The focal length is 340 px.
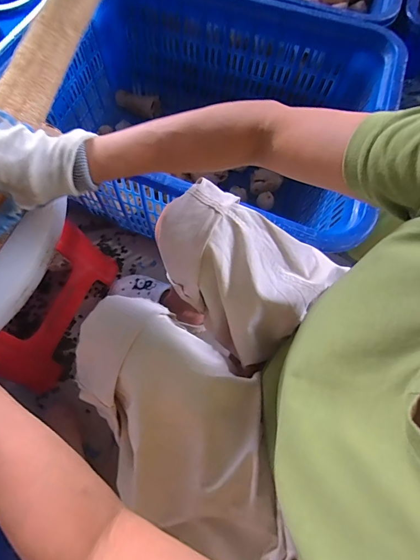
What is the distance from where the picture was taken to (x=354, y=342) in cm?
28.0

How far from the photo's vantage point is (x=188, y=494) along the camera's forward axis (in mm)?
425

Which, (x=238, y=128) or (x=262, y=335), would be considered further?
(x=262, y=335)

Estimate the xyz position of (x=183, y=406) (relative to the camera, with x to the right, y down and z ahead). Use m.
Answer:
(-0.031, 0.132, 0.388)

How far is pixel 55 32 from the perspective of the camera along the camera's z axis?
384 millimetres

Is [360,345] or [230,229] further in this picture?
[230,229]

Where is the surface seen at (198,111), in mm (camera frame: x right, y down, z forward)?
(-13, -183, 348)

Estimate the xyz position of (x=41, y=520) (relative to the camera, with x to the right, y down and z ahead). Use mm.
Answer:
(-124, 173, 264)

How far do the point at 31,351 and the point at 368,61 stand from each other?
0.979 m

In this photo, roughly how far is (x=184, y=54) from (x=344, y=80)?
0.444 metres

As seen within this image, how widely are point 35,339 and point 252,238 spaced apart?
0.518 metres

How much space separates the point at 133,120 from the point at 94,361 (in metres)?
0.944

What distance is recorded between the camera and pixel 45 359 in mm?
754

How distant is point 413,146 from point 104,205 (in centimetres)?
71.4

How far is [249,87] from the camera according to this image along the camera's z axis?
0.867 meters

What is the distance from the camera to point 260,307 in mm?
447

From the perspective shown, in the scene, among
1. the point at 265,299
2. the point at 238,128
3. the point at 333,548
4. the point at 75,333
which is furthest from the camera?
the point at 75,333

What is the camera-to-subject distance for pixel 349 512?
22.9 centimetres

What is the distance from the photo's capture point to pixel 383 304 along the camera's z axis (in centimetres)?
26.5

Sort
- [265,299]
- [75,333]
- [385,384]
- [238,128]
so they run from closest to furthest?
[385,384] → [238,128] → [265,299] → [75,333]

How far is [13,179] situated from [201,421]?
32.8cm

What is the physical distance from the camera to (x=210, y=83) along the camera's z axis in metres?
0.899

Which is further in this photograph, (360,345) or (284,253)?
(284,253)
